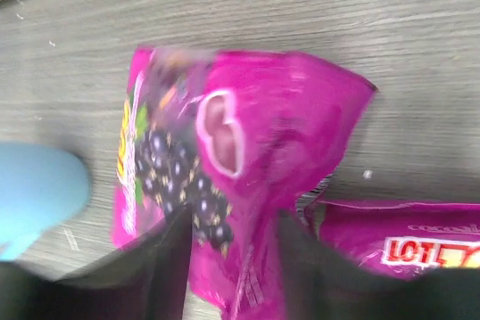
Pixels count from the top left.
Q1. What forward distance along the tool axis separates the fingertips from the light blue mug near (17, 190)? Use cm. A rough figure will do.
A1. 7 centimeters.

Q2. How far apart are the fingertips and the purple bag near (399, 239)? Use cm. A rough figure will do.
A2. 8 centimeters.

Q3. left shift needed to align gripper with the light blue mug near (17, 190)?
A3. Yes.

